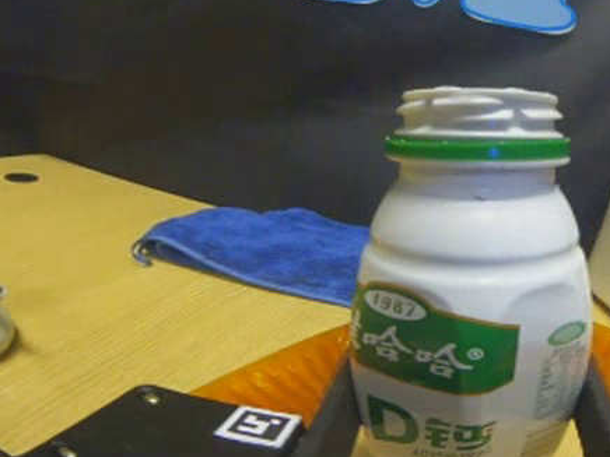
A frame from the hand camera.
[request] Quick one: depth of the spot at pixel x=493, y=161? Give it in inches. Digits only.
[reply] 3.0
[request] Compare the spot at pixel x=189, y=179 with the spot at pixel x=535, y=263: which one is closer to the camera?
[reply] spot at pixel x=535, y=263
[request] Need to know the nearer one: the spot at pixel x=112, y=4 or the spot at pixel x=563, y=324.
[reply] spot at pixel x=563, y=324
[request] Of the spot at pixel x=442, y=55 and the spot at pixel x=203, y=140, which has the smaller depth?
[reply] spot at pixel x=442, y=55
